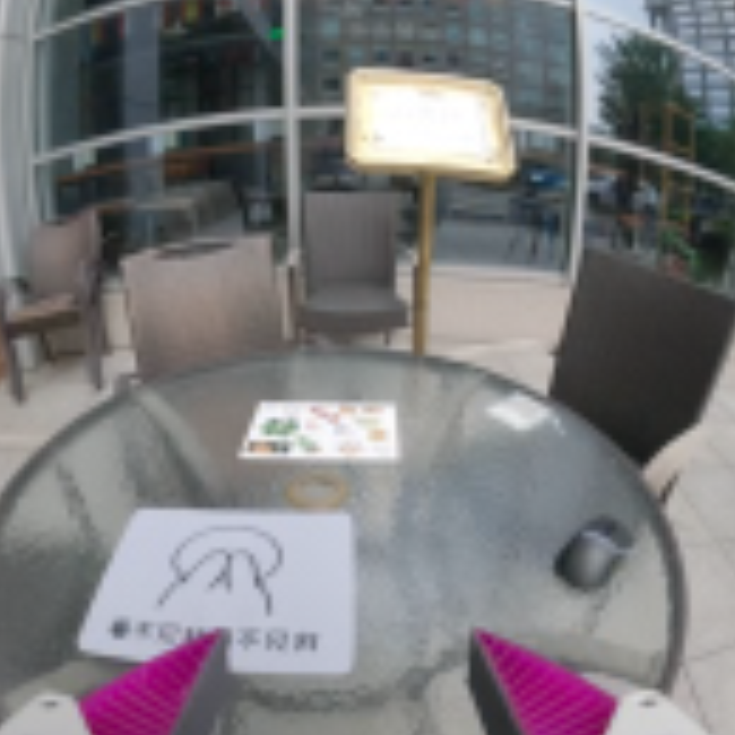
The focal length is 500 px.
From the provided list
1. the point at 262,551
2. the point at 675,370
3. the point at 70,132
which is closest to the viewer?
the point at 262,551

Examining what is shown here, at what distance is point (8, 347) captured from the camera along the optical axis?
226.7 cm

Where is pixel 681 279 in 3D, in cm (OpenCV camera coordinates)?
(83.6, -26.7, 111.4)

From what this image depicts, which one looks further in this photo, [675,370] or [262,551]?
[675,370]

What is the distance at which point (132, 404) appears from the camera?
2.596 feet

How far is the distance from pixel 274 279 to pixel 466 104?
0.83 meters

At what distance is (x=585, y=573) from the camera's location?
441 mm

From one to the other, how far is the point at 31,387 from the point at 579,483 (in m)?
3.13

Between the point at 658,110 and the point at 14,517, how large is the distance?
467.3cm

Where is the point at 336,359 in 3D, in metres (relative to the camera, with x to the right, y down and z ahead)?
(-0.059, -0.018, 0.953)

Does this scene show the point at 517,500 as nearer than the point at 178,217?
Yes

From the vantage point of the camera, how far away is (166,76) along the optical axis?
11.146 ft

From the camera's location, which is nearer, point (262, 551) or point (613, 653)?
point (613, 653)

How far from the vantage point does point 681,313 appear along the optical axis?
3.644 ft

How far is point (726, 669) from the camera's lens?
973mm

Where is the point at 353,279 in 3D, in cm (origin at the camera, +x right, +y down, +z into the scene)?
(-7.5, -49.7, 275.7)

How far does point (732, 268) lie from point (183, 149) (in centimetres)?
433.5

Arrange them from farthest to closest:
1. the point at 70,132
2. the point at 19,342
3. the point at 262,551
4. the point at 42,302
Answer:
the point at 70,132
the point at 19,342
the point at 42,302
the point at 262,551

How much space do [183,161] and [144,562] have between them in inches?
136.96

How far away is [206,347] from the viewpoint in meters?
1.53

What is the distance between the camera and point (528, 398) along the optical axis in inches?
32.39

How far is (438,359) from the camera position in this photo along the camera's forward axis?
956 mm

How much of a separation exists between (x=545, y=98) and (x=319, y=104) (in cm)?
153.3
